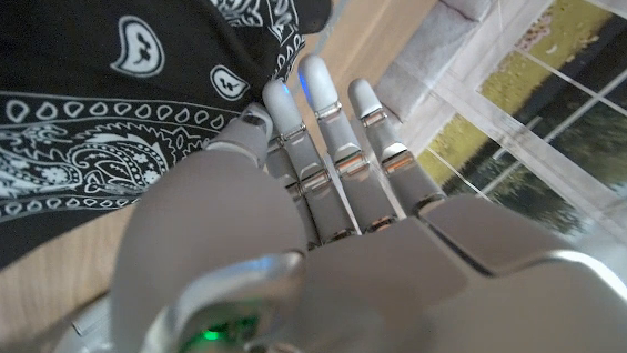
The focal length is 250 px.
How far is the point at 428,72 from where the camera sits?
0.465 m

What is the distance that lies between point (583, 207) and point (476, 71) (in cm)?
24.3

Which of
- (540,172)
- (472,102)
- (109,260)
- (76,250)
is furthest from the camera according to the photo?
(472,102)

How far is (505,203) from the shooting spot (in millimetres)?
436

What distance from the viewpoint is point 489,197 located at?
450mm

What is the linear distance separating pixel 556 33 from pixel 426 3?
0.610ft

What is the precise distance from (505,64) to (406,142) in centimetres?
18.9

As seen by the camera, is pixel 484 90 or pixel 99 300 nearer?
pixel 99 300

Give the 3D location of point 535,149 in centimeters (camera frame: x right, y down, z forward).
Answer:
(35.1, -4.0, 39.7)

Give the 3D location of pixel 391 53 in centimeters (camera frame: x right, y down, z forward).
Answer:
(14.2, -20.8, 45.6)

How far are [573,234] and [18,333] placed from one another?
0.709m

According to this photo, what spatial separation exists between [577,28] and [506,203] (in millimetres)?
249

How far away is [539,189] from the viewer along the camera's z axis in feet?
1.308

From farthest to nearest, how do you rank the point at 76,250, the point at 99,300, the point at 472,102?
the point at 472,102
the point at 99,300
the point at 76,250

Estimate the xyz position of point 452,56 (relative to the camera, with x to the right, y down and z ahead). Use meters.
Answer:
(0.246, -0.196, 0.442)

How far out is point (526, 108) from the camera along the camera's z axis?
0.397 meters

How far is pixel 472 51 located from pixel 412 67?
0.097 meters

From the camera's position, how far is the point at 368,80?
0.469m

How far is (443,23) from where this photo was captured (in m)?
0.438

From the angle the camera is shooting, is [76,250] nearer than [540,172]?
Yes

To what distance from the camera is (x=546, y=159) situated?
0.389 m

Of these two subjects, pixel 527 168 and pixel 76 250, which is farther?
pixel 527 168

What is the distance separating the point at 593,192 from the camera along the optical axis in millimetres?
358
